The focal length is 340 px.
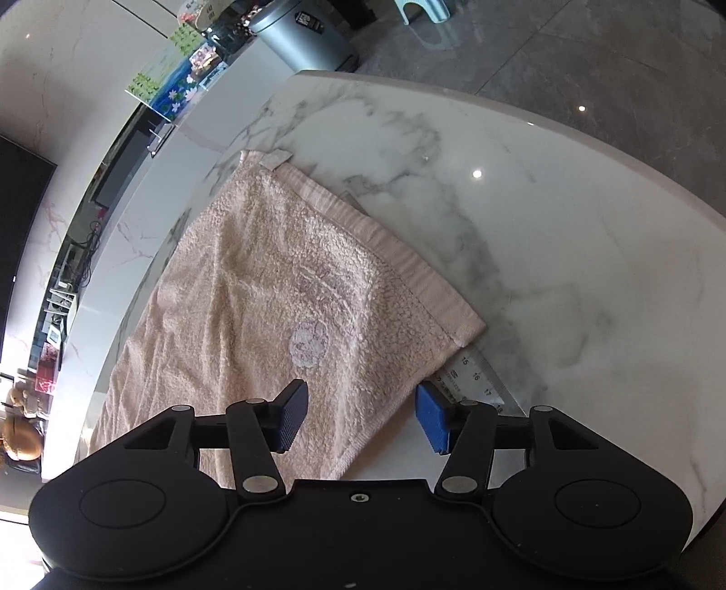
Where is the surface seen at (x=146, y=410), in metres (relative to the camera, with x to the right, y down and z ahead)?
(-0.219, 0.106, 0.286)

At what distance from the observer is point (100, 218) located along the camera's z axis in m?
1.226

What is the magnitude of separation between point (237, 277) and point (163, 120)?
1.452 metres

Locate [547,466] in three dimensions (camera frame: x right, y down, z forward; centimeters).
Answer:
(3.8, 3.3, 5.7)

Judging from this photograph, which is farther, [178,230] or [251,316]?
[178,230]

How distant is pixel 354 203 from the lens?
21.0 centimetres

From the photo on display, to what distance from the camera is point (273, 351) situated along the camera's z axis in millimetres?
207

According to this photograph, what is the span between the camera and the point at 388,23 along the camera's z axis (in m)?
1.045

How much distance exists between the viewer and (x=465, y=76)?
0.731 metres

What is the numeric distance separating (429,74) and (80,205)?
1.540 meters

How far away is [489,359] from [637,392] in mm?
68

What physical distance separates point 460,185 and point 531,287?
7.0cm

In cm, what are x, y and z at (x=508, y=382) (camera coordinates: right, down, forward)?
(6.1, 3.2, 13.0)

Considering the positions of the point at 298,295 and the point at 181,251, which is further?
the point at 181,251

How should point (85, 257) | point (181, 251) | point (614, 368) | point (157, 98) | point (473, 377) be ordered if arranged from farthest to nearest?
point (85, 257)
point (157, 98)
point (181, 251)
point (473, 377)
point (614, 368)

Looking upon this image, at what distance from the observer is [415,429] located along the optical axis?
0.476ft

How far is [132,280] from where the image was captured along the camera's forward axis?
49.54 inches

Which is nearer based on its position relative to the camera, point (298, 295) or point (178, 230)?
point (298, 295)

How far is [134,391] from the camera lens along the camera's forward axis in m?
0.314

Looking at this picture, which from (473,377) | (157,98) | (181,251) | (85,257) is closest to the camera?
(473,377)

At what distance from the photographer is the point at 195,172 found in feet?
3.858

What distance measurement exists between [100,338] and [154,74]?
1229mm

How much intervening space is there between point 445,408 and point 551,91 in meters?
0.829
